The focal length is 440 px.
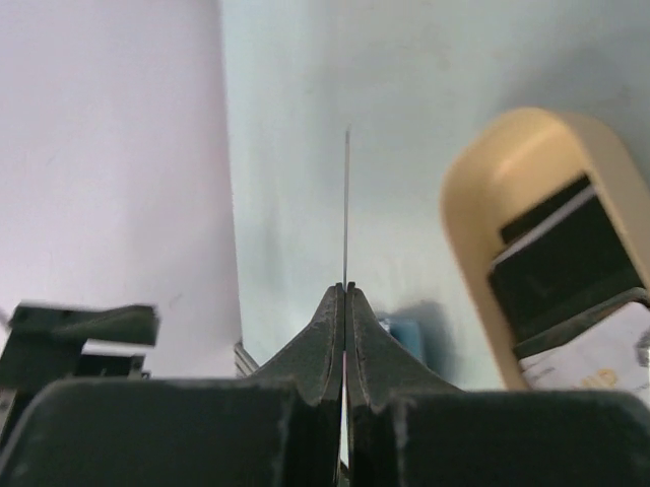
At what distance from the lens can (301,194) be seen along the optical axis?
1.836ft

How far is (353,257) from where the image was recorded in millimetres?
456

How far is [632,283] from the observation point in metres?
0.18

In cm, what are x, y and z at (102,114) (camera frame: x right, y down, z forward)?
(-39.7, -23.1, 80.0)

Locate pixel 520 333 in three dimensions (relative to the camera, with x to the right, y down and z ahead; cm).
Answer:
(10.9, 5.0, 23.7)

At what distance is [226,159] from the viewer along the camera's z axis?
2.993 feet

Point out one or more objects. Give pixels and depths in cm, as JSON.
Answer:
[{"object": "card", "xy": [346, 203], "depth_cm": 45.7}]

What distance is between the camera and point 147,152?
2.766 ft

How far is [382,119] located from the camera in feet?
1.25

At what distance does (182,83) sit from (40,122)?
0.25 m

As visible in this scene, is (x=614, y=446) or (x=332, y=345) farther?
(x=332, y=345)

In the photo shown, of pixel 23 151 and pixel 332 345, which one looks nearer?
pixel 332 345

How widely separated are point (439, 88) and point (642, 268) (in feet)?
0.65

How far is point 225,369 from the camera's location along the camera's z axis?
97.5cm

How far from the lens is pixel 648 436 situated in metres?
0.03

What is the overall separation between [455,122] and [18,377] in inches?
14.20

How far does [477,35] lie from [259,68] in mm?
432

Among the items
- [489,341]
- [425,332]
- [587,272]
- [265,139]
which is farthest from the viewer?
[265,139]
